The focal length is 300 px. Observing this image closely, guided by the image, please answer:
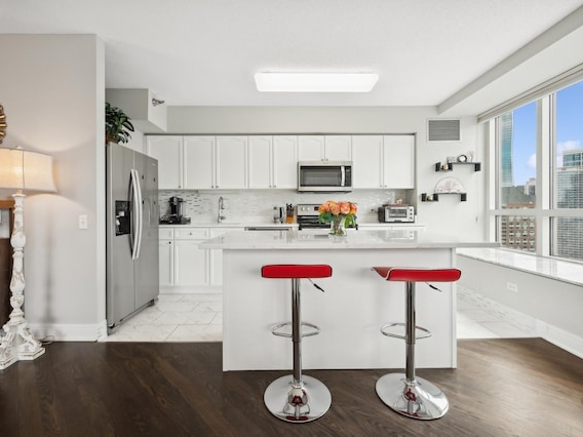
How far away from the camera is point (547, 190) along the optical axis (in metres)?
3.49

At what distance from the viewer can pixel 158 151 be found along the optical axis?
15.1 feet

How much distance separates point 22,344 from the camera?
2401mm

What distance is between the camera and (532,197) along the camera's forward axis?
3729 millimetres

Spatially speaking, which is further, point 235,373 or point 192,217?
point 192,217

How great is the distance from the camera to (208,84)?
3776 mm

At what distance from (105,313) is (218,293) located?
5.30ft

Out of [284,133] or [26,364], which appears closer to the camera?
[26,364]

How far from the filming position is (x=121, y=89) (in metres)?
3.84

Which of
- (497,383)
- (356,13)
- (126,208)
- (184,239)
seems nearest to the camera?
(497,383)

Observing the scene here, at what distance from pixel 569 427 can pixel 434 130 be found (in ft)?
13.0

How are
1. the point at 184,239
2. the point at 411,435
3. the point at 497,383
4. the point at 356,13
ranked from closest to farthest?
1. the point at 411,435
2. the point at 497,383
3. the point at 356,13
4. the point at 184,239

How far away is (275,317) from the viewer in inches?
87.8

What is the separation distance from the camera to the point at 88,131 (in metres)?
2.72

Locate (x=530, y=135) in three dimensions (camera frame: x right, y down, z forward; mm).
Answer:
(2921, -1012, 3744)

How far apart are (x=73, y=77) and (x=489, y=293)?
16.0 ft

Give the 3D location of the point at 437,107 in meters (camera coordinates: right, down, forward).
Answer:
(2.21, -1.69, 4.61)

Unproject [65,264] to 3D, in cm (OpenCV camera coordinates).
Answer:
(-204, 41, 271)

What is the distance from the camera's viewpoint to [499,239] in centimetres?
451

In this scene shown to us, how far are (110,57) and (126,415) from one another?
3252 mm

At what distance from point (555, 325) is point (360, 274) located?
1995 mm

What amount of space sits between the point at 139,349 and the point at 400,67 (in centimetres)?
384

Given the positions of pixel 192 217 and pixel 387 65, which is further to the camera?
pixel 192 217
